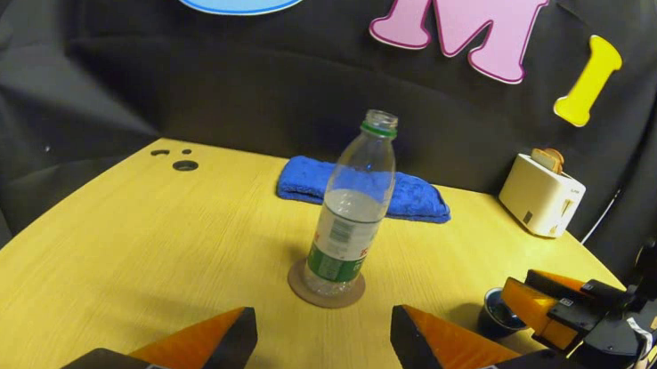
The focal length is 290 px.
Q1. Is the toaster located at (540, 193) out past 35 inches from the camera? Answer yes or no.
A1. no

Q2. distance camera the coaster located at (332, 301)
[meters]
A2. 0.278 meters

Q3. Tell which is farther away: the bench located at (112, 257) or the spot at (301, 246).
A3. the spot at (301, 246)

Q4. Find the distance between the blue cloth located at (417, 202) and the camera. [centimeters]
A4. 51.8 centimeters

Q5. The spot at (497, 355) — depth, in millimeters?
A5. 77 millimeters

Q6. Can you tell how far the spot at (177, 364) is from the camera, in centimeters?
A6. 7.5 centimeters

